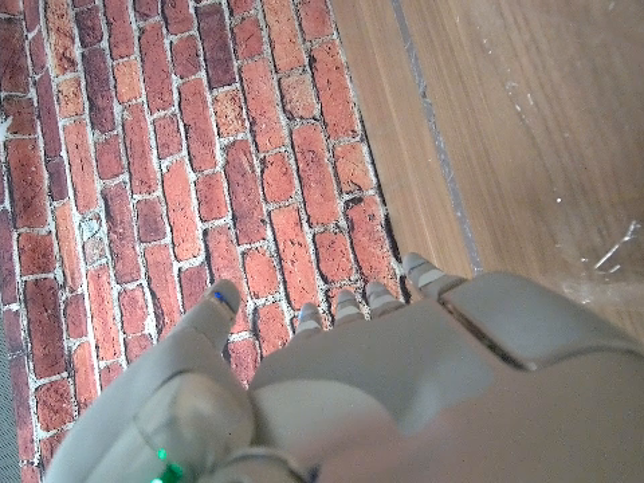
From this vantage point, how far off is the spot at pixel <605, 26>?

11.7cm

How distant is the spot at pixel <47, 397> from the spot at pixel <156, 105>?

58.0cm

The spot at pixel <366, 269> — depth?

53.7cm

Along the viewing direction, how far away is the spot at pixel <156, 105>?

60.4cm

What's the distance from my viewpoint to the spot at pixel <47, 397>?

55.2cm

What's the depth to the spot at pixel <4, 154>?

60.7cm

